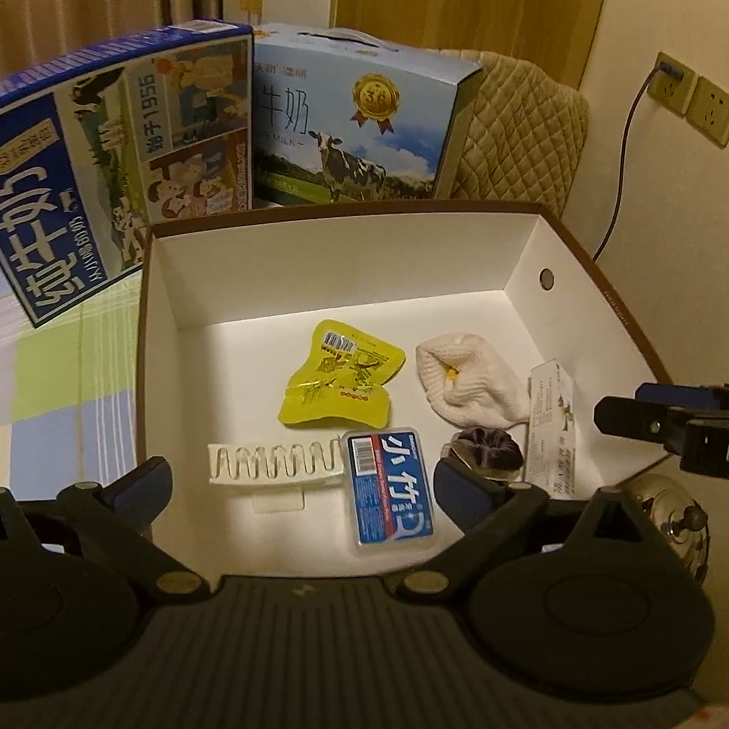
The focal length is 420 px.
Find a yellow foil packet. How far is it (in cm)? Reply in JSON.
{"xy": [346, 369], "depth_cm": 32.5}
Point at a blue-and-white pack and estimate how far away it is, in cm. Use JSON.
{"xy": [98, 144], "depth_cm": 28.8}
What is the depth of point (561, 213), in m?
0.70
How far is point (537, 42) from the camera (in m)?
0.46
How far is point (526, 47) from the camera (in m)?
0.46
